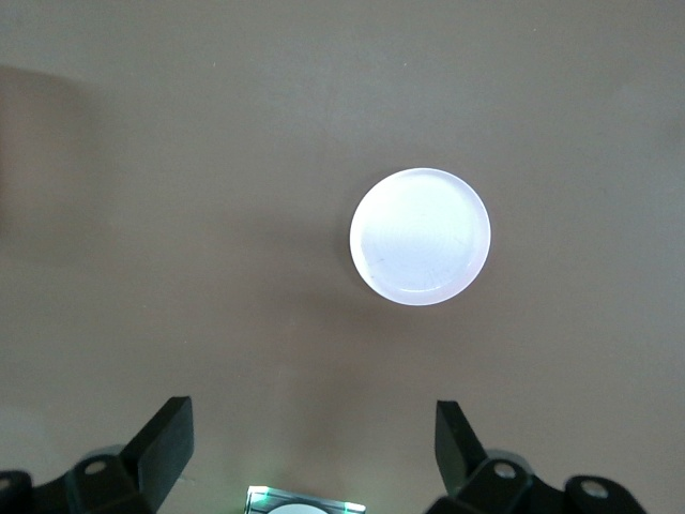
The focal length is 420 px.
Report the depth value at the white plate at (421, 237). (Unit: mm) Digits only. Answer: 565
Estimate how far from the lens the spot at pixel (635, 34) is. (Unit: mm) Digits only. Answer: 499
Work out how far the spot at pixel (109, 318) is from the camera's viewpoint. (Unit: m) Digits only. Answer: 0.617
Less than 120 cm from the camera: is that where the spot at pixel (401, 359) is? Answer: Yes
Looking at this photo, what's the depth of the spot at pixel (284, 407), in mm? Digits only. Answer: 643
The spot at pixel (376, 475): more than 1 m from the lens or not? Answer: No
